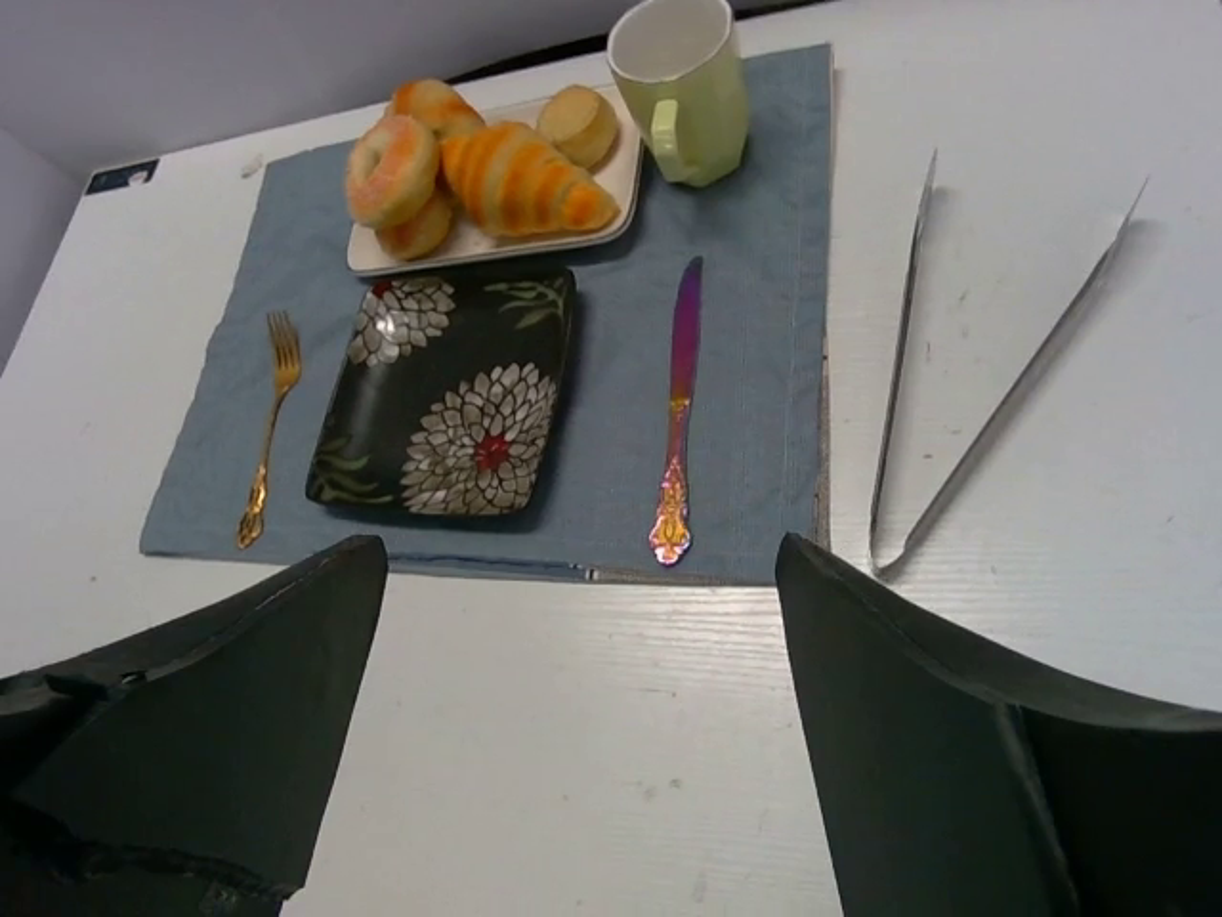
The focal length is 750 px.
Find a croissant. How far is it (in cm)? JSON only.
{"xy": [520, 190], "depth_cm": 53.5}
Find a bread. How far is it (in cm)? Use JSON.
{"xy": [579, 123], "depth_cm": 55.9}
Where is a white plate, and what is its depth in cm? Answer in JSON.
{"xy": [468, 247], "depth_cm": 59.5}
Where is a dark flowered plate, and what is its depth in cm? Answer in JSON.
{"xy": [443, 402], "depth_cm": 55.4}
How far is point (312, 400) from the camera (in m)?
0.610
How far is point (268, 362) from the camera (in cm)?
64.1
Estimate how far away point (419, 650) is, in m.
0.496
